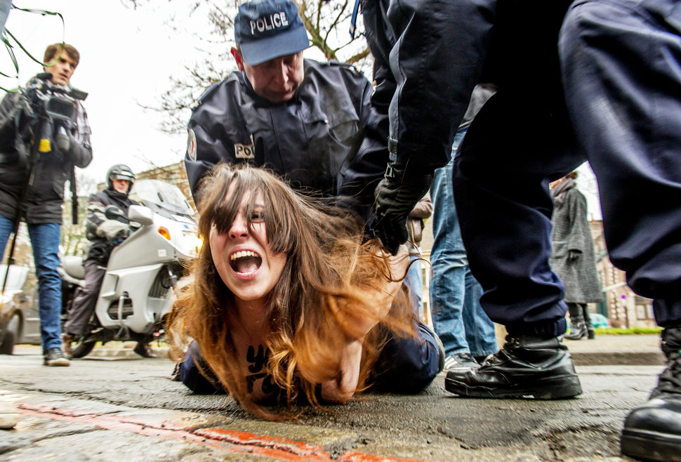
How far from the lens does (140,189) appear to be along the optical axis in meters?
5.09

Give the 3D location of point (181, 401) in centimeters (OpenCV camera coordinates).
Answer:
(-58, 62, 181)

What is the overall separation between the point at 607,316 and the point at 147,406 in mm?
30151

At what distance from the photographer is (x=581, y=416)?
4.29ft

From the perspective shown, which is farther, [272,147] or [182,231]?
[182,231]

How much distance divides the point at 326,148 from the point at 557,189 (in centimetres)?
381

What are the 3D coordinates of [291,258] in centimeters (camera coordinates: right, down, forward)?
(-16, 9, 162)

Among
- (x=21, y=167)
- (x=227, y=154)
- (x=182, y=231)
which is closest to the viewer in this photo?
(x=227, y=154)

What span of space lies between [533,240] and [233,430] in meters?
1.15

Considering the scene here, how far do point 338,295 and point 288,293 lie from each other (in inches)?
6.4

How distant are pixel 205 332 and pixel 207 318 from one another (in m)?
0.05

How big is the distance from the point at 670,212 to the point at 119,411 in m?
1.56

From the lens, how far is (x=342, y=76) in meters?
2.40

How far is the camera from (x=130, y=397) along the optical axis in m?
1.90

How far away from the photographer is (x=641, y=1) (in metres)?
1.09

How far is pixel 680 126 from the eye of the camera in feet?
3.28

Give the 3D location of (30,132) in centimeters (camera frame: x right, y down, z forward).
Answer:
(-218, -69, 348)

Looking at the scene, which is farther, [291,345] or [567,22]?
[291,345]

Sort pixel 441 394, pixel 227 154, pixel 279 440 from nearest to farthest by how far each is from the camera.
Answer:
pixel 279 440 → pixel 441 394 → pixel 227 154

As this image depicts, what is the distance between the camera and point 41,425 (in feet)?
4.09

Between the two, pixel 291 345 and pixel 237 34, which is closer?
pixel 291 345

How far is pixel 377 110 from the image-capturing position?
190 centimetres

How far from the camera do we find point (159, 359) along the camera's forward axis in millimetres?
4922
